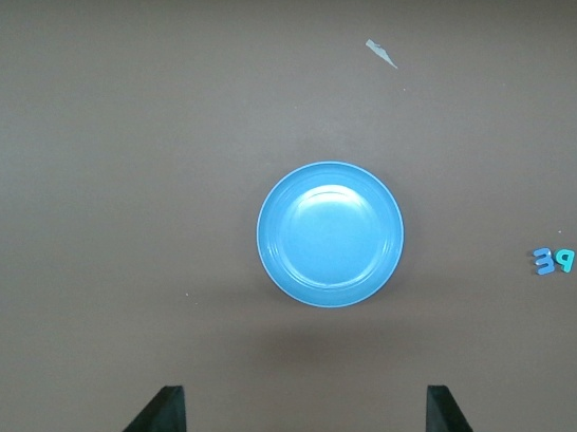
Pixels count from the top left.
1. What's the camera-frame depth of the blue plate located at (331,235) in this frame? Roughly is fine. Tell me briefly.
It's 57 centimetres away.
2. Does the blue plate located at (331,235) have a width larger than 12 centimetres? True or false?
true
